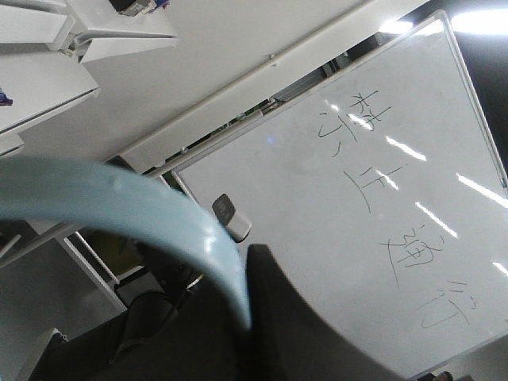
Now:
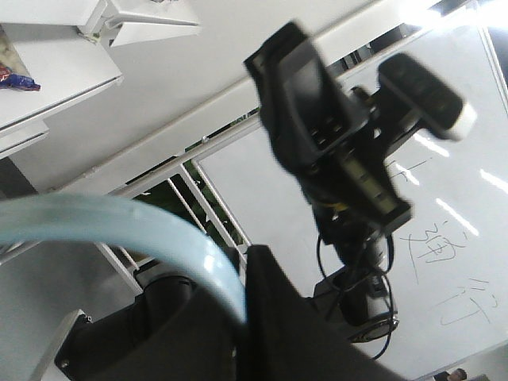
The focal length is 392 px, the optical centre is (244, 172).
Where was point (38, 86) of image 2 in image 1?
[10, 101]
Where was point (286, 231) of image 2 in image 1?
[268, 239]
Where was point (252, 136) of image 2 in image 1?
[232, 146]
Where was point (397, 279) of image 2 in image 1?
[378, 284]
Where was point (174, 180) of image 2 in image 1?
hidden
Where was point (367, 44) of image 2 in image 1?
[345, 53]
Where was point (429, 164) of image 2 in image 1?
[406, 169]
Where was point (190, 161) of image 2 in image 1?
[170, 172]
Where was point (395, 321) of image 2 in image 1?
moved
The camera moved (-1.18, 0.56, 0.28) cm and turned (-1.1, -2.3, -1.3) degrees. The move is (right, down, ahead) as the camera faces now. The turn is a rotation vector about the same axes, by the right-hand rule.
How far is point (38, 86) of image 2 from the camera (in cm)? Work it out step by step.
Match in image 1: (10, 101)
Lens distortion: small
Without the rotation = (10, 101) rotated by (1.1, 2.3, 1.3) degrees = (32, 90)
Shift in x = 32 − 38 = -6 px, too small to triangulate
Depth ≈ 76.3 cm
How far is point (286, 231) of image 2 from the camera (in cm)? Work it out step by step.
Match in image 1: (268, 239)
Lens distortion: small
Without the rotation = (268, 239) rotated by (1.1, 2.3, 1.3) degrees = (282, 232)
Shift in x = 282 − 286 = -4 px, too small to triangulate
Depth ≈ 125.3 cm
